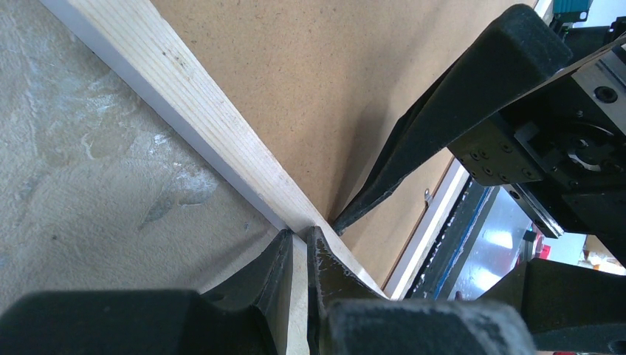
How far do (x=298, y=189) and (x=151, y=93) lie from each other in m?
0.067

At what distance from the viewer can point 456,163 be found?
0.298 m

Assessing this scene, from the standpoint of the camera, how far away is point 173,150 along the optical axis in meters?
0.113

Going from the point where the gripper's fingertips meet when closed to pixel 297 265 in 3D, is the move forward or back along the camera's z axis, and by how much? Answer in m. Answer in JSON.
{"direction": "back", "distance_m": 0.043}

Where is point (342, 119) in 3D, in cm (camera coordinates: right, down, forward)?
(1.2, -3.1, 16.3)

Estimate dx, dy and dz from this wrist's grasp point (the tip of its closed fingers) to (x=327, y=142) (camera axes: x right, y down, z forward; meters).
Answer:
(0.013, -0.044, 0.010)

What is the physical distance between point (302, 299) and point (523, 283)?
0.144m

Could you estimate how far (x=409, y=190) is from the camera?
0.243m

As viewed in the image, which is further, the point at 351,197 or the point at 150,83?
the point at 351,197

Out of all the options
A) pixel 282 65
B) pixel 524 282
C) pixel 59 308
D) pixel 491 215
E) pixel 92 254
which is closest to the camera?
pixel 59 308

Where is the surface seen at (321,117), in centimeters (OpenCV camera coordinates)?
(0.2, -3.0, 15.1)

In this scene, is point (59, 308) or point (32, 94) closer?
point (59, 308)

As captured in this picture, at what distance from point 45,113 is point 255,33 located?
69mm

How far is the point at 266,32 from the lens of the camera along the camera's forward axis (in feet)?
0.385

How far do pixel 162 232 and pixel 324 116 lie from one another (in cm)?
8.6

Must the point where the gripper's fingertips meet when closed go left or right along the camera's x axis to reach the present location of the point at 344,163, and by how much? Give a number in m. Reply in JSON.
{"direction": "right", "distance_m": 0.022}

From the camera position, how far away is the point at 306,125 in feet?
0.476

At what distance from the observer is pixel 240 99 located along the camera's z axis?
117 mm

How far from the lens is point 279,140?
0.444ft

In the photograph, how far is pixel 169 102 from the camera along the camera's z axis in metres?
0.092

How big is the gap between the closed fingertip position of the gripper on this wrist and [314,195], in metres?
0.023

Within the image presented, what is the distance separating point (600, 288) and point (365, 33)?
15.3 centimetres

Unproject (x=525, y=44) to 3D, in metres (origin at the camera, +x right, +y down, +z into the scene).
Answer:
(0.058, -0.038, 0.087)

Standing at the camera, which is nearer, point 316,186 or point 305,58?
point 305,58

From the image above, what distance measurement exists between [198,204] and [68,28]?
68mm

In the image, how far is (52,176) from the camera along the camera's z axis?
0.089m

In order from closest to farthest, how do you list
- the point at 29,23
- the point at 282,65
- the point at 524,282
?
the point at 29,23, the point at 282,65, the point at 524,282
